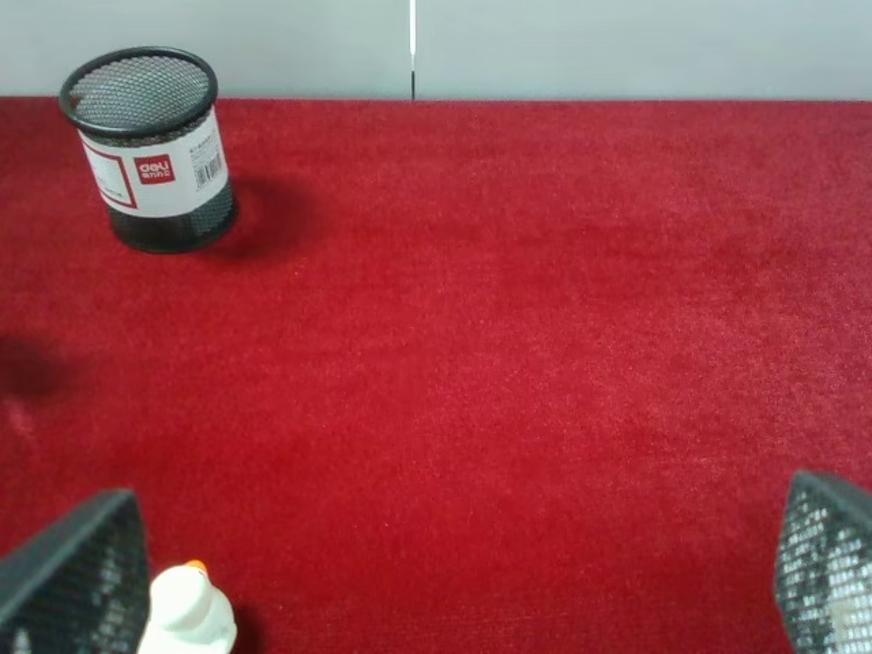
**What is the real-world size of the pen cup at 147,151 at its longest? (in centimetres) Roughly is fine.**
about 13 cm

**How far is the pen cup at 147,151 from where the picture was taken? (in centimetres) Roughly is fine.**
about 48 cm

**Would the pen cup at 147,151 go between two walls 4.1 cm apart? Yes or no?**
no

